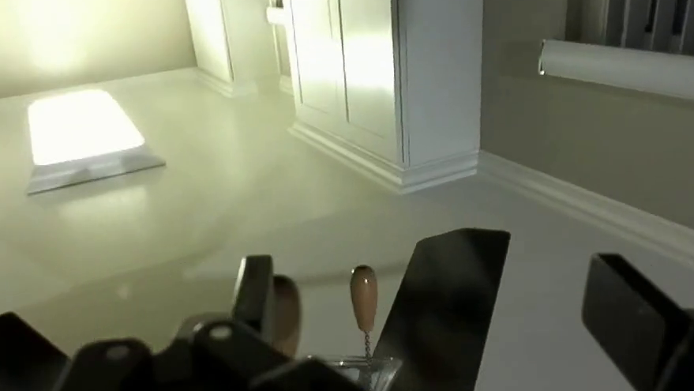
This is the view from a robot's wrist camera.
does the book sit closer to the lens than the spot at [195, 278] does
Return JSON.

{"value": null}

Which one is less deep in the scene, the spot at [298, 191] or the spot at [519, 234]? Return JSON.

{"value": "spot at [519, 234]"}

So how far away from us is the spot at [330, 100] in this picture? (in centimetres) Return JSON.

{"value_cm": 238}

